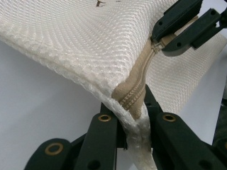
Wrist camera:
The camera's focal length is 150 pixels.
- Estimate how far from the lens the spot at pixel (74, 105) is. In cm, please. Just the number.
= 11.7
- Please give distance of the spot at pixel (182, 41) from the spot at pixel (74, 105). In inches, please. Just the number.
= 3.5
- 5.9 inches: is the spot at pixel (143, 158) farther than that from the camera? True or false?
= false
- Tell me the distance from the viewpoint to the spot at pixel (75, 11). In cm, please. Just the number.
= 15.0
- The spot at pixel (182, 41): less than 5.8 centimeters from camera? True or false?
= false
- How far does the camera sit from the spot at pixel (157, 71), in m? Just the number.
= 0.161
